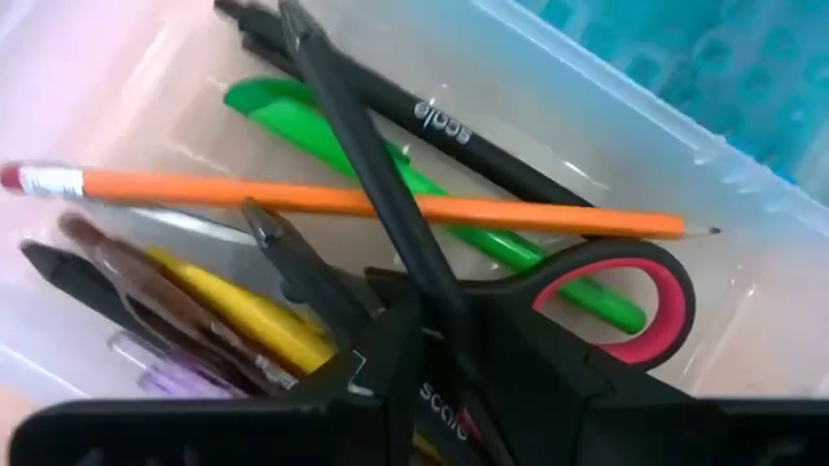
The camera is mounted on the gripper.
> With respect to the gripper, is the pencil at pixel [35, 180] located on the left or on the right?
Left
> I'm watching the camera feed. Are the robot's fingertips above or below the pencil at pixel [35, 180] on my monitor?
Below
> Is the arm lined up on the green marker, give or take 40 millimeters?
No
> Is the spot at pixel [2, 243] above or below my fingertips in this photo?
Above
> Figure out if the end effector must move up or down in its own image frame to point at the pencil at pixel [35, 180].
Up
